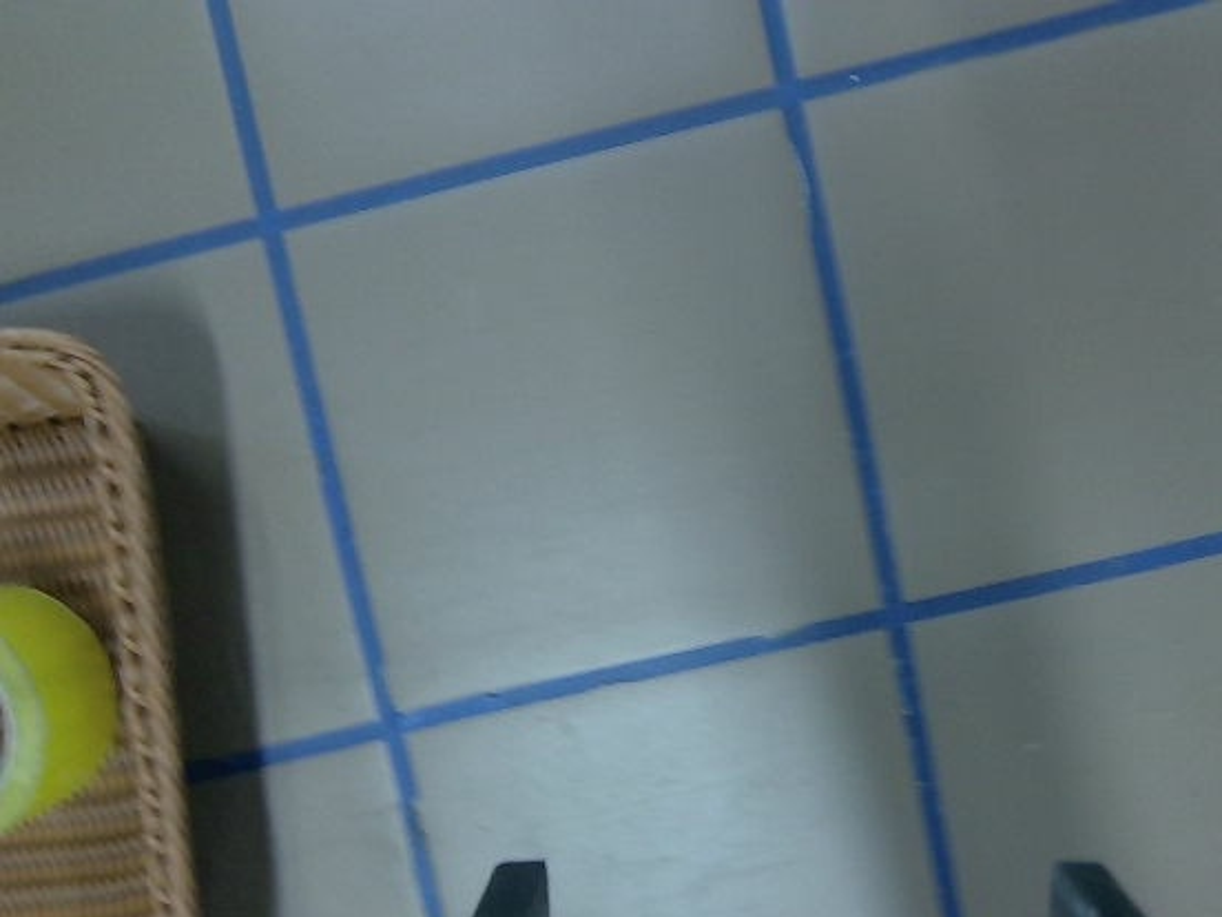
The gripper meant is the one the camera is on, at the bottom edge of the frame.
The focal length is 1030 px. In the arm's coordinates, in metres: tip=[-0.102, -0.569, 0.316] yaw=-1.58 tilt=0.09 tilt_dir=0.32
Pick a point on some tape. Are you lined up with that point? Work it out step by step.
Tape: at (56, 674)
Where the gripper would land: (767, 640)
Error right in the image ≈ -0.304 m
Error up in the image ≈ -0.005 m
Image right, in the arm's axes = (cos(yaw), sin(yaw)) = (cos(-1.58), sin(-1.58)) = (-0.009, -1.000)
Image up, in the arm's axes = (-sin(yaw), cos(yaw)) = (1.000, -0.009)
Move = error right · image right + error up · image up = -0.304 · (-0.009, -1.000) + (-0.005) · (1.000, -0.009) = (-0.002, 0.304) m
Target = tip + move = (-0.102, -0.569) + (-0.002, 0.304) = (-0.104, -0.265) m
Length of the move = √((-0.002)² + 0.304²) = 0.304 m
Lined up (within 0.02 m)? 0.304 ≥ 0.02, so no
